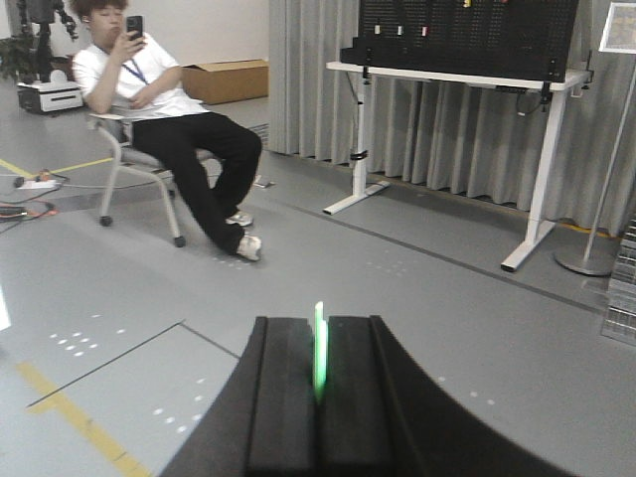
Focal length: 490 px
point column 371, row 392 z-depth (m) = 0.1
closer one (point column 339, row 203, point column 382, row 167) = point column 339, row 203
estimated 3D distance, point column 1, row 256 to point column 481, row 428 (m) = 2.7
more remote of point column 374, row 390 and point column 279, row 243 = point column 279, row 243
